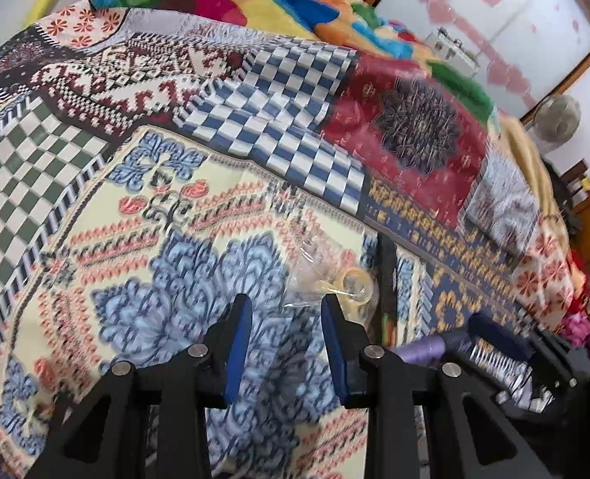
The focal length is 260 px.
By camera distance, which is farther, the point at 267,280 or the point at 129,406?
the point at 267,280

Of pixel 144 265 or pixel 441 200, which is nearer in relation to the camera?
pixel 144 265

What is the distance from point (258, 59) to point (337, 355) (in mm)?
273

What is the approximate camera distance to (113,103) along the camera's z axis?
0.14 metres

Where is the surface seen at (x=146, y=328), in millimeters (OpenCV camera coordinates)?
(-69, 41, 102)

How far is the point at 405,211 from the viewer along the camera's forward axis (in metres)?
0.21

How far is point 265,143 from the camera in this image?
7.01 inches

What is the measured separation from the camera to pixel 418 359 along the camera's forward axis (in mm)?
129

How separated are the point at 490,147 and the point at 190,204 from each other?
364 mm

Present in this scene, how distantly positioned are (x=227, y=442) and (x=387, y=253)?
0.15m

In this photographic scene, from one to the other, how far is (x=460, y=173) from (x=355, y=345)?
0.29 meters

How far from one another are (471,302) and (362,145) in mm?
193

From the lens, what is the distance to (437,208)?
0.886 ft

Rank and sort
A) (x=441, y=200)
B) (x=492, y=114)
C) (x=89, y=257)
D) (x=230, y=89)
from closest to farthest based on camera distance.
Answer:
(x=89, y=257)
(x=230, y=89)
(x=441, y=200)
(x=492, y=114)

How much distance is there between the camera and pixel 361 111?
25.2 centimetres

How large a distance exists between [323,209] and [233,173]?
0.06m

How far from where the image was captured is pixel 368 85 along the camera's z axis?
23.8 cm

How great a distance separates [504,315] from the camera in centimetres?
22.9

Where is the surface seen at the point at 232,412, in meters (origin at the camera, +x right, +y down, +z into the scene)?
(-0.028, 0.081, 0.100)

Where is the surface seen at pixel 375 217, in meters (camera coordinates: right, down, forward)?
(0.061, -0.017, 0.190)

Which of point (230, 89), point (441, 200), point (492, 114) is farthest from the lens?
point (492, 114)

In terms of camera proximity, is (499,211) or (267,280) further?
(499,211)

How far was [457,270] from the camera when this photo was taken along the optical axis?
21.2 centimetres
